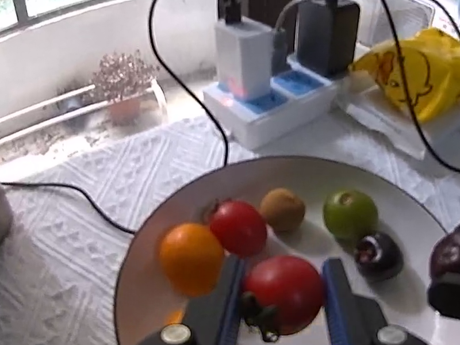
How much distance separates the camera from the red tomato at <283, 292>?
about 103 mm
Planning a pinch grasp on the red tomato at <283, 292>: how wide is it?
about 25 mm
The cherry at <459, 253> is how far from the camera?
about 118 mm
